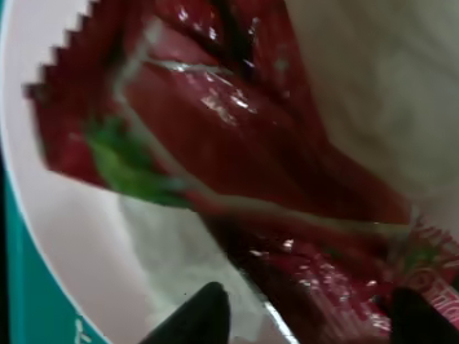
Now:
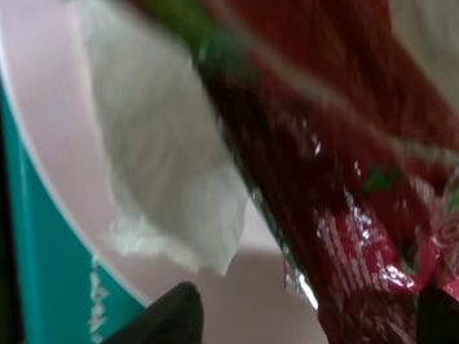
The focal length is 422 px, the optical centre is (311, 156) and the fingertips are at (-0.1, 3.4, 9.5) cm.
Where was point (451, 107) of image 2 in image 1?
[387, 182]
